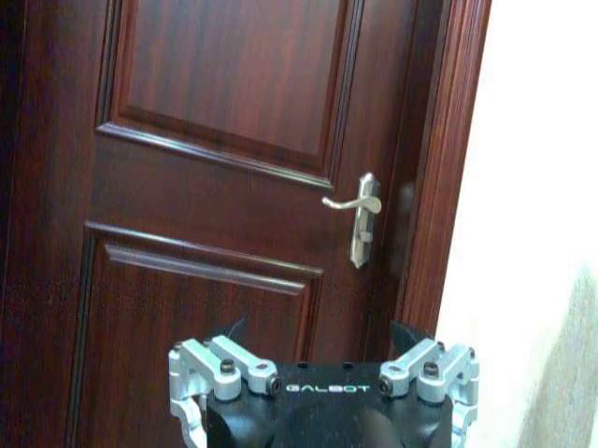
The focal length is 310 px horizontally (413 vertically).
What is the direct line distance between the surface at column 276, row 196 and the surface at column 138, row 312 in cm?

roughly 31.8cm

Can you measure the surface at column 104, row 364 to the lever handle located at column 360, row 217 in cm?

About 55.6cm apart.

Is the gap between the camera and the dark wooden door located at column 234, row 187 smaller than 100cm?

Yes.

